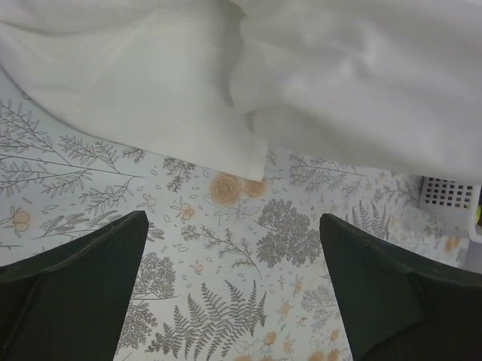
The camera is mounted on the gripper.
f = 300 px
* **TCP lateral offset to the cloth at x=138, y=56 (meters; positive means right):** -0.089
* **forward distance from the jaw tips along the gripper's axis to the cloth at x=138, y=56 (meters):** 0.180
